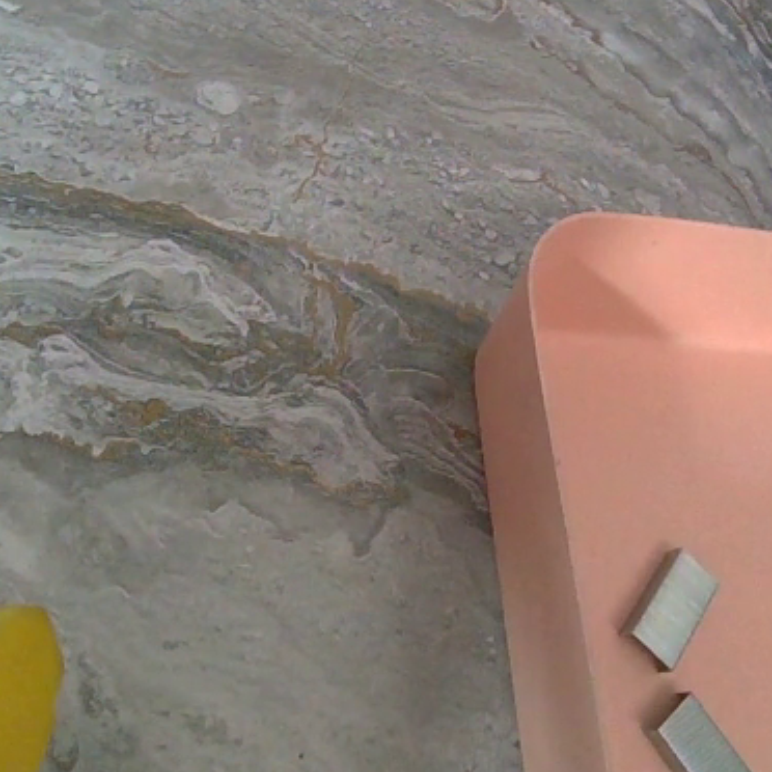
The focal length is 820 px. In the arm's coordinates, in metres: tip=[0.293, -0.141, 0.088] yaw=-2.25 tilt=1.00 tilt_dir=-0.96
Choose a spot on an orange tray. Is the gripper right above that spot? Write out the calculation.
Orange tray: at (656, 347)
Going straight down, the gripper lands at: (310, 704)
Error right in the image ~ 0.084 m
Error up in the image ~ 0.090 m
Image right, in the arm's axes = (cos(yaw), sin(yaw)) = (cos(-2.25), sin(-2.25)) = (-0.628, -0.778)
Image up, in the arm's axes = (-sin(yaw), cos(yaw)) = (0.778, -0.628)
Move = error right * image right + error up * image up = 0.084 * (-0.628, -0.778) + 0.090 * (0.778, -0.628) = (0.017, -0.122) m
Goal = tip + move = (0.293, -0.141) + (0.017, -0.122) = (0.310, -0.263) m
Length of the move = sqrt(0.017**2 + (-0.122)**2) = 0.123 m
Lined up (within 0.02 m)? 0.123 >= 0.02, so no
